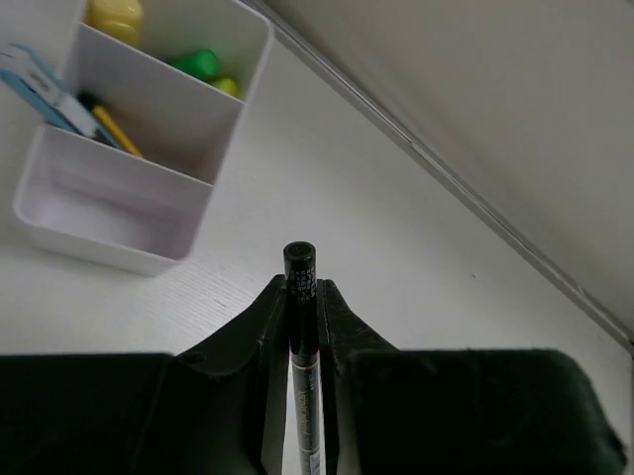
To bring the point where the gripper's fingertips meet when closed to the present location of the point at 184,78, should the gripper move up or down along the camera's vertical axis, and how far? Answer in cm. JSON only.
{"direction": "up", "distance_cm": 11.2}

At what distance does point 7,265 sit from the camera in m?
0.249

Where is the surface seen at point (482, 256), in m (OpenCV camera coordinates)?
(0.218, 0.018, 0.516)

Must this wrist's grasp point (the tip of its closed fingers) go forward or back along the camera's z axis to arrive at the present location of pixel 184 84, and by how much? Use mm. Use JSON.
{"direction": "forward", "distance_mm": 79}

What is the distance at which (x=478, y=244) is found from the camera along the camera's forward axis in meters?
0.517

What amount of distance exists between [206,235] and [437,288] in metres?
0.274

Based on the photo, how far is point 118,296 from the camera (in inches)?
10.99

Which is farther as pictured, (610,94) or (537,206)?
(537,206)

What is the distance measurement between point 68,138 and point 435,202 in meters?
0.399

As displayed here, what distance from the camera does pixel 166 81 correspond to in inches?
8.98

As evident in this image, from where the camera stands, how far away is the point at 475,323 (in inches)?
18.83

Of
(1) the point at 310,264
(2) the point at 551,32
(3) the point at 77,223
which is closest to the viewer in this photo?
(1) the point at 310,264

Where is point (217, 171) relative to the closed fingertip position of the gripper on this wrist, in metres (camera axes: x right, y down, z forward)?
(-0.057, -0.060, 0.090)

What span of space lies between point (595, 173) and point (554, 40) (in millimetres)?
183

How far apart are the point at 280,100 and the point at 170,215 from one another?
7.35 inches

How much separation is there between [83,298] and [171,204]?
9.2cm

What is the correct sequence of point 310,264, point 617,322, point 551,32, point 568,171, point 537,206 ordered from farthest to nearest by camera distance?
point 617,322, point 537,206, point 568,171, point 551,32, point 310,264

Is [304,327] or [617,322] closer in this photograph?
[304,327]

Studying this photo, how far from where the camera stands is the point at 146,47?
0.844ft

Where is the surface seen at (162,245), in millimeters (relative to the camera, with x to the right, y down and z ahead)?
(-120, 2, 295)

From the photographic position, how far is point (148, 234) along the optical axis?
29.1 centimetres

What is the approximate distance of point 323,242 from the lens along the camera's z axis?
385mm

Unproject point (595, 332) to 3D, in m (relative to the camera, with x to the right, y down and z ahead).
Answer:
(0.457, 0.149, 0.635)

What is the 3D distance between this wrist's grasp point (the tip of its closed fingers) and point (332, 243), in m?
0.242

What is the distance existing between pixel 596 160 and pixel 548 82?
0.395ft

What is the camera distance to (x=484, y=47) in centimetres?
37.4
